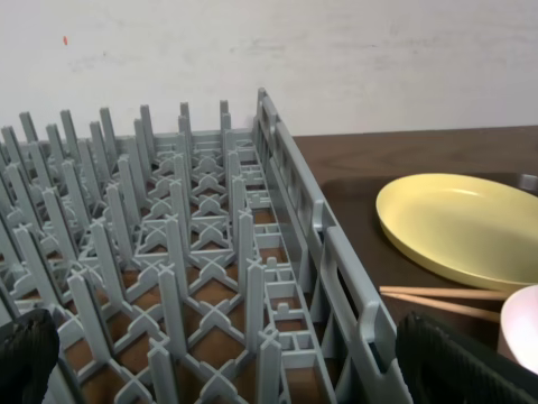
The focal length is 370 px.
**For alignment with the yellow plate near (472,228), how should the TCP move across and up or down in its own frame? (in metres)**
Shift 0.262 metres to the right and 0.118 metres down.

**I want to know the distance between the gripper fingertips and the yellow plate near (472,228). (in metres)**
I'd put it at 0.386 metres.

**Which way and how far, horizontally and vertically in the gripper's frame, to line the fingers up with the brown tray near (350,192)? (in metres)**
In the end effector's frame, pointing the fingers straight at the brown tray near (350,192) calls for a shift of 0.156 metres to the right and 0.112 metres down.

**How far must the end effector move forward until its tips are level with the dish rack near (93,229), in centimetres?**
I'd say 15.6 centimetres.

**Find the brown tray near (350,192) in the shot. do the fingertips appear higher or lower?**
In the shot, the fingertips appear lower than the brown tray near (350,192).

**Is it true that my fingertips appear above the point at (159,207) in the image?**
No.

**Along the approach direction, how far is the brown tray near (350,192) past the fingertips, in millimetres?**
The brown tray near (350,192): 335 millimetres.

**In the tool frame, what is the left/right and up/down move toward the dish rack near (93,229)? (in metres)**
To line the gripper up with the dish rack near (93,229) in its own frame, it should move 0.093 metres to the left and 0.061 metres down.

